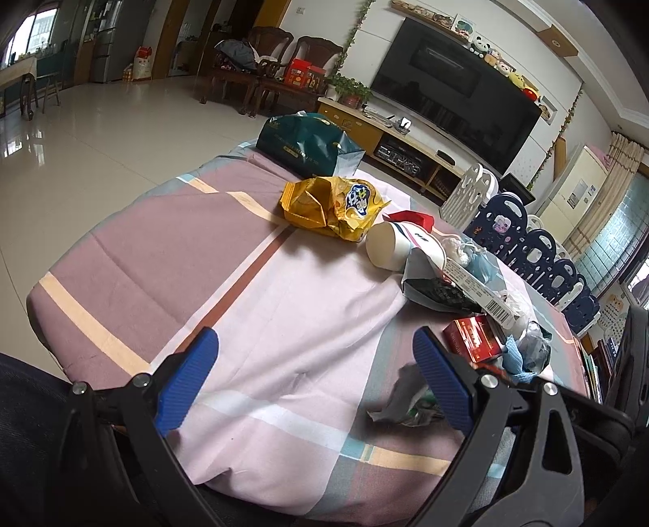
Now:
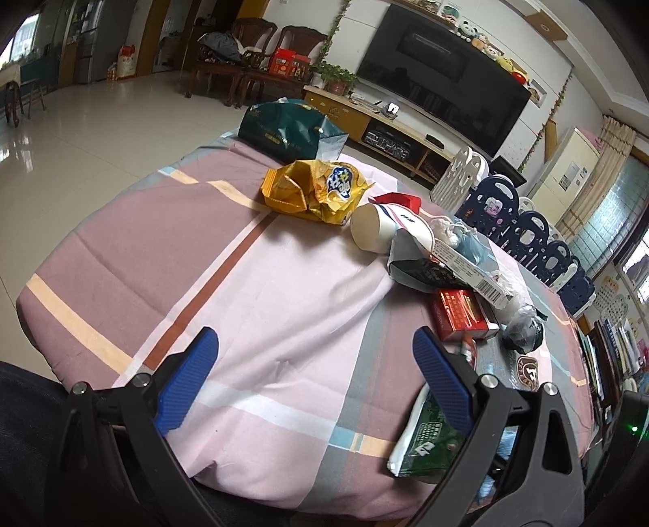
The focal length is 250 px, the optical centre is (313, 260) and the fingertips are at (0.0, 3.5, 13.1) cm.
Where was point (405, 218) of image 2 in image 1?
[419, 237]
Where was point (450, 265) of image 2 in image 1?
[460, 284]
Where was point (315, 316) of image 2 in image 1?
[331, 331]
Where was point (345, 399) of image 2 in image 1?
[358, 412]
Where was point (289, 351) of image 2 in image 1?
[306, 364]
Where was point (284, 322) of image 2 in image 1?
[300, 336]
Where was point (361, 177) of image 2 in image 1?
[378, 195]
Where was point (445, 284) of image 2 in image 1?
[455, 303]
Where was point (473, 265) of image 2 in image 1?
[483, 285]
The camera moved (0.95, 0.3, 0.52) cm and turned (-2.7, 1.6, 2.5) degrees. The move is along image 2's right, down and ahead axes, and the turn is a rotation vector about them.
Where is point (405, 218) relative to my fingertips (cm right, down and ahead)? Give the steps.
In image 1: (419, 237)
Lens distortion: small
With the camera's turn undone = (419, 237) rotated by (2.7, -1.6, -2.5) degrees = (410, 221)
Shift in x = 410 - 405 = 5 px, too small to triangulate
Depth by eye ≈ 26.6 cm
Right of the camera ≈ 10.4 cm
Down from the camera ≈ -4.8 cm
From the fingertips = (right, down, depth) - fingertips = (10.4, -4.8, 26.6) - (0.0, 3.5, 13.1) = (10.4, -8.3, 13.5) cm
Between the fingers? no
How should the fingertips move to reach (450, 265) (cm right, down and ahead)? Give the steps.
In image 1: (460, 284)
Lens distortion: too large to triangulate
Depth by eye ≈ 28.5 cm
Right of the camera ≈ 17.5 cm
Down from the camera ≈ 0.6 cm
From the fingertips = (right, down, depth) - fingertips = (17.5, 0.6, 28.5) - (0.0, 3.5, 13.1) = (17.5, -2.9, 15.4) cm
Between the fingers? no
